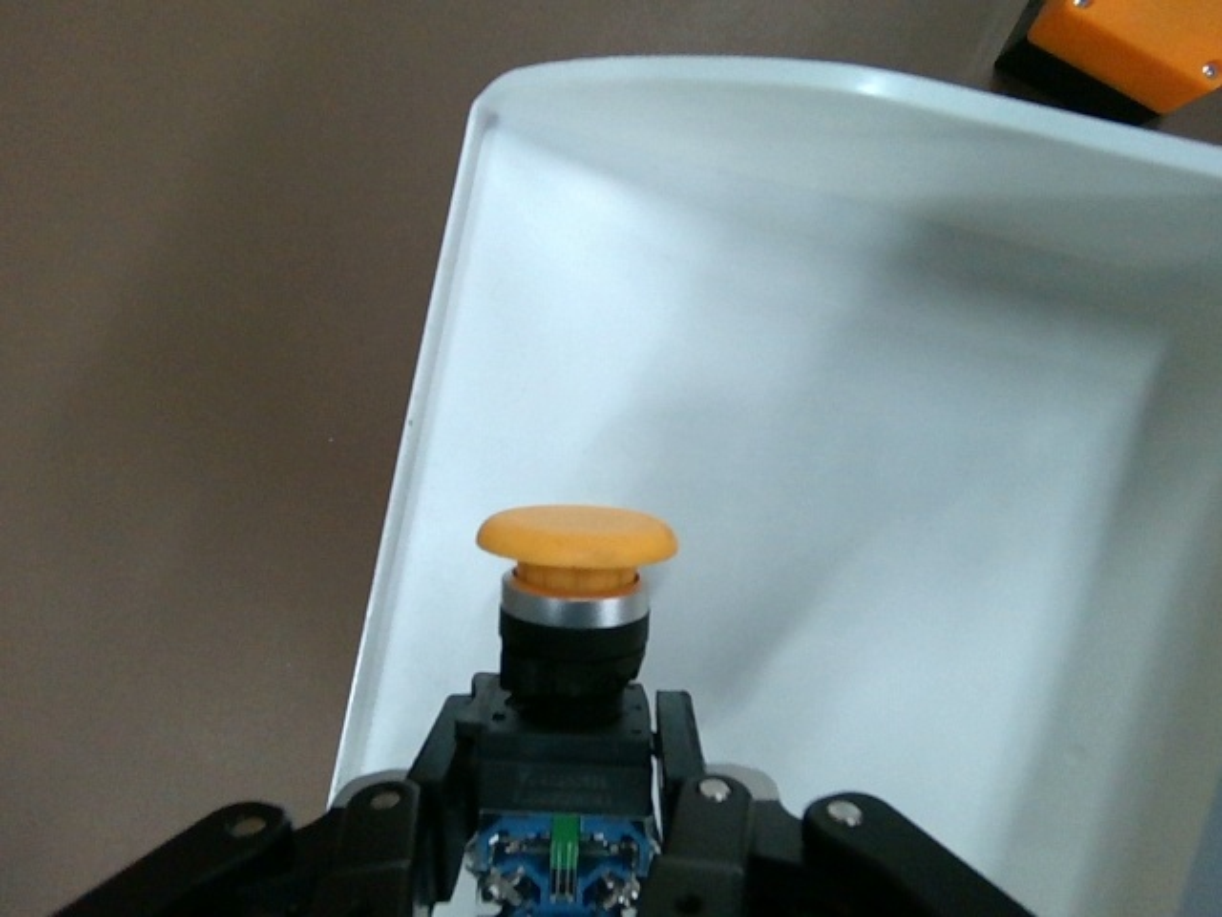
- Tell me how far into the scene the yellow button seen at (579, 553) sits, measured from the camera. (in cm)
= 13.8
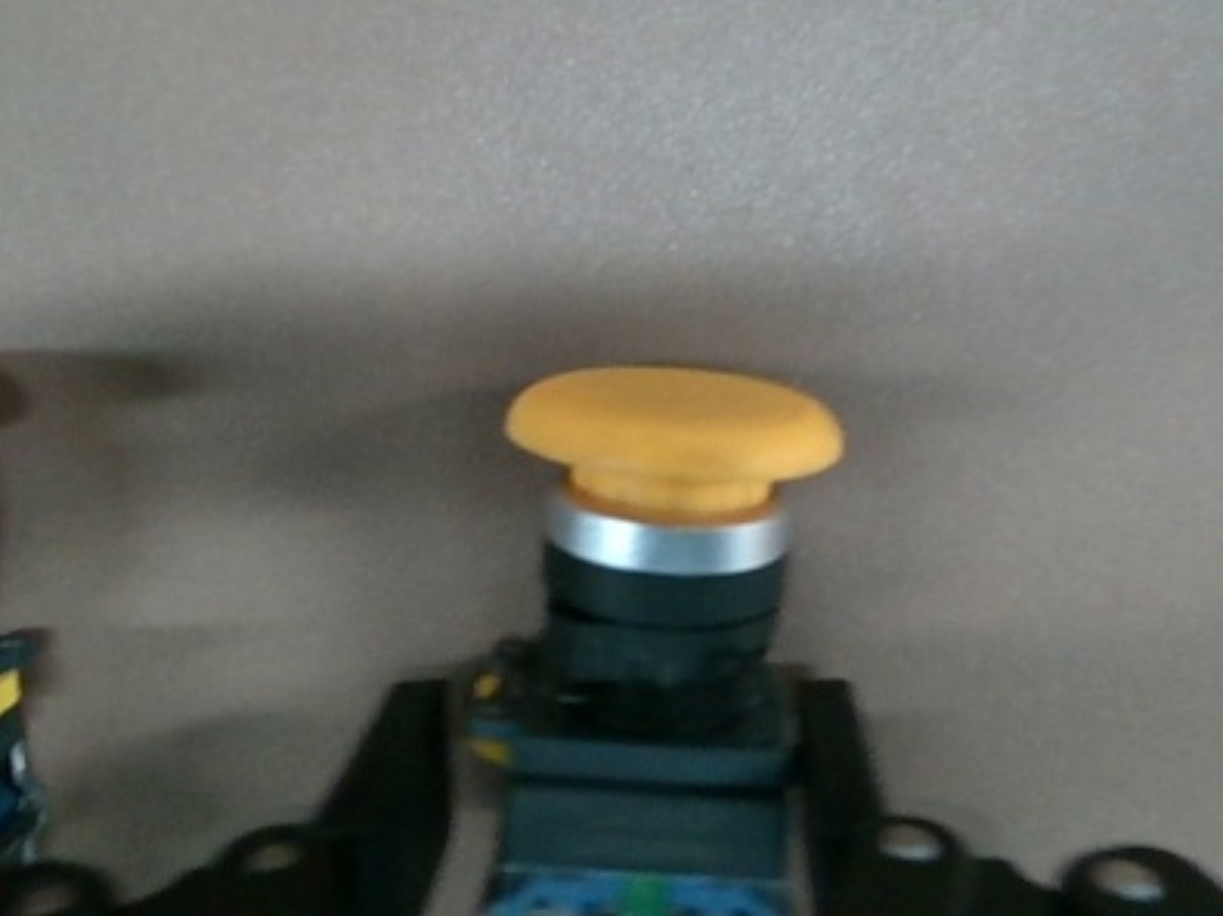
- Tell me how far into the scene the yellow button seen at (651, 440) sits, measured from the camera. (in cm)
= 14.0
